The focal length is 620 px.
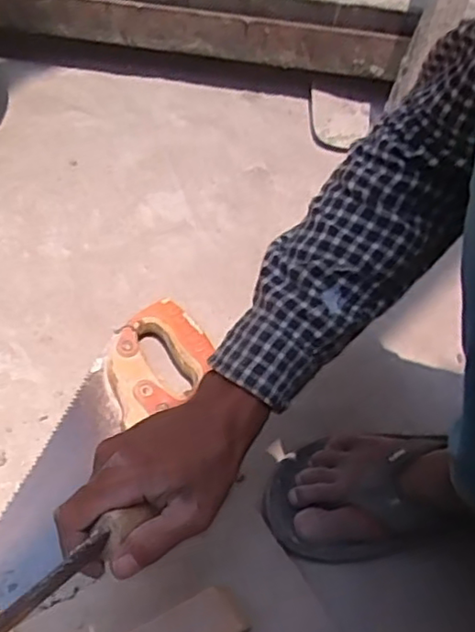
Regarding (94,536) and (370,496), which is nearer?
(94,536)

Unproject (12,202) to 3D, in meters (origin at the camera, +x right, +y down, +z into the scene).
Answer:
(-0.271, -0.135, 0.737)

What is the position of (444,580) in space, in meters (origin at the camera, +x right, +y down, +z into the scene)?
(0.191, 0.248, 0.579)

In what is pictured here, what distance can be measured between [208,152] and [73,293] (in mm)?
282

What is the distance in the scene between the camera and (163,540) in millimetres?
346

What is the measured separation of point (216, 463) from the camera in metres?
0.37

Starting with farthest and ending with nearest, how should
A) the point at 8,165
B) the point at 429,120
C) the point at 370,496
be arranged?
1. the point at 8,165
2. the point at 370,496
3. the point at 429,120

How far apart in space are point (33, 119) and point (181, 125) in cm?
19.4

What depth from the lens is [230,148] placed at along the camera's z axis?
84.7 cm

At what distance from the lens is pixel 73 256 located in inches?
27.49

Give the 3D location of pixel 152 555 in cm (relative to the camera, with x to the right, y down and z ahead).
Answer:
(-4.9, 14.0, 34.3)

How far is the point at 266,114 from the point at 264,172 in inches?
4.38

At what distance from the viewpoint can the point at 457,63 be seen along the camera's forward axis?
0.39 meters

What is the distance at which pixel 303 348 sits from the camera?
410 millimetres

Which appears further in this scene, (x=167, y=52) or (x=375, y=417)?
(x=167, y=52)

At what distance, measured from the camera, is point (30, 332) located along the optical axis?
2.085 ft

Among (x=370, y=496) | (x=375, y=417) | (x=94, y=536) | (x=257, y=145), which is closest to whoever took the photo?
(x=94, y=536)

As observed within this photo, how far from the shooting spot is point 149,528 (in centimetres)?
34.5

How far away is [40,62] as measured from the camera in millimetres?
872

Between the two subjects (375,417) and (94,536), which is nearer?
(94,536)

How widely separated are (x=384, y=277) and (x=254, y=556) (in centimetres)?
26.5

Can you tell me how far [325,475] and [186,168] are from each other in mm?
440

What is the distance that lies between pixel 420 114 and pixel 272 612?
387 millimetres
